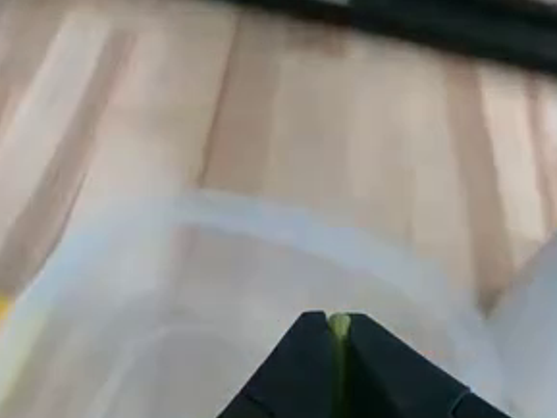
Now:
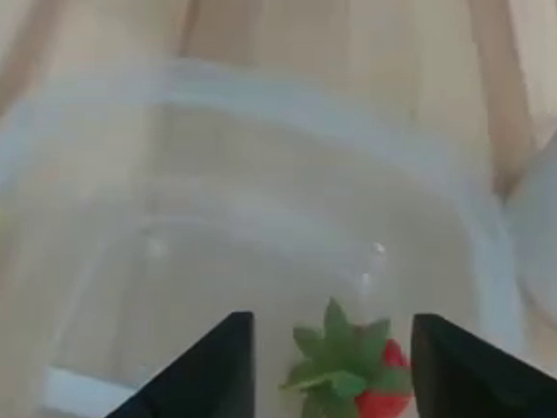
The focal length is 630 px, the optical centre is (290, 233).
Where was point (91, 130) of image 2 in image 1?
[130, 247]
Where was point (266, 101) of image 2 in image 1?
[284, 227]
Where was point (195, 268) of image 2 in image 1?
[214, 372]
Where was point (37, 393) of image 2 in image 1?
out of view
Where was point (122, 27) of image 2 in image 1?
[150, 146]
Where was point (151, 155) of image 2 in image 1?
[177, 267]
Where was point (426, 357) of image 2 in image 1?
on the gripper
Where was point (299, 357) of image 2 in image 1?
out of view
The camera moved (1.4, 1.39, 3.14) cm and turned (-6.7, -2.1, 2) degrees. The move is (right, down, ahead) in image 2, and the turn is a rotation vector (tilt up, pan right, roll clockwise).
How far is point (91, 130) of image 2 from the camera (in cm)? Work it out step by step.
Match in image 1: (130, 247)
Lens distortion: small
Corrected for the turn = (130, 247) rotated by (6.7, 2.1, -2) degrees = (153, 179)
Disparity in x = 153 - 91 = 62 px
Pixels from centre = 153 - 290 = -137 px
Depth = (focal length × move right - pixels from centre × move ahead) / disparity = (630 × 1.4 - (-137) × 3.14) / 62 = (882 - (-430.18)) / 62 = 1312.18 / 62 = 21.2 cm
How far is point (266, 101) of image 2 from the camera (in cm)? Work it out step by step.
Match in image 1: (284, 227)
Lens distortion: small
Corrected for the turn = (284, 227) rotated by (6.7, 2.1, -2) degrees = (306, 153)
Disparity in y = 153 - 101 = 52 px
Pixels from centre = 153 - 233 = -80 px
Depth = (focal length × move down - pixels from centre × move ahead) / disparity = (630 × 1.39 - (-80) × 3.14) / 52 = (875.7 - (-251.2)) / 52 = 1126.9 / 52 = 21.7 cm
